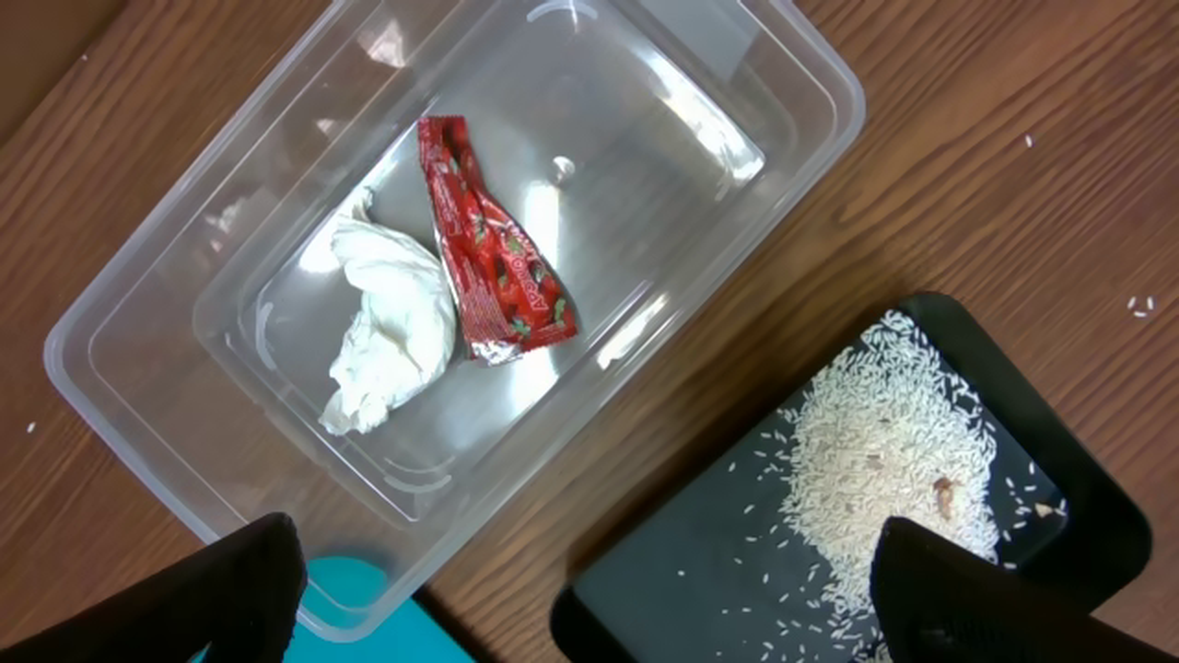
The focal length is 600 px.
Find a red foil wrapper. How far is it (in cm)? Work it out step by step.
Pixel: (509, 293)
Endpoints: (449, 116), (527, 350)
Apparent size = √((527 − 449)² + (350 − 116)²) = 247 px
True size ≈ 12.9 cm
Depth = focal length × true size / apparent size = 600 × 12.9 / 247 = 31.3 cm
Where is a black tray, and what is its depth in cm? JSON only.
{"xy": [653, 608], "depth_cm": 35.4}
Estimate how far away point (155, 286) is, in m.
0.264
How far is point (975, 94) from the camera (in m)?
0.323
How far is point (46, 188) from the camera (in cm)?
35.0
